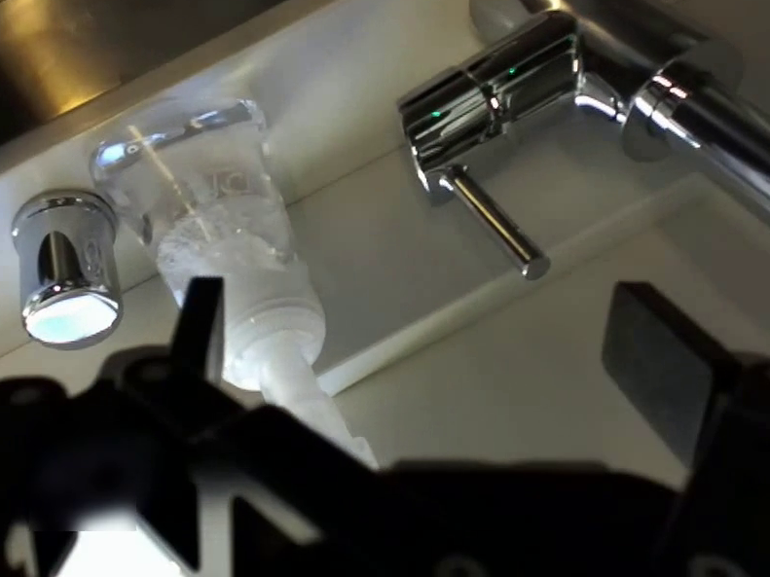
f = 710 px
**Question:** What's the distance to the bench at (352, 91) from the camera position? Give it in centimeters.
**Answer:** Around 34.9 centimeters

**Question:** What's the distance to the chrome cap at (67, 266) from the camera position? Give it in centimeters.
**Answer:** Around 29.9 centimeters

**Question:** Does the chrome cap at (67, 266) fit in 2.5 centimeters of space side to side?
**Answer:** No

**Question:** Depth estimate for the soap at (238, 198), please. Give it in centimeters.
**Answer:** Around 27.7 centimeters

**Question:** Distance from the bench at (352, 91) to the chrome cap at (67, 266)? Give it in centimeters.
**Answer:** Around 15.7 centimeters

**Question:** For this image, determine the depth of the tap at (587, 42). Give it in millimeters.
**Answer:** Around 281 millimeters

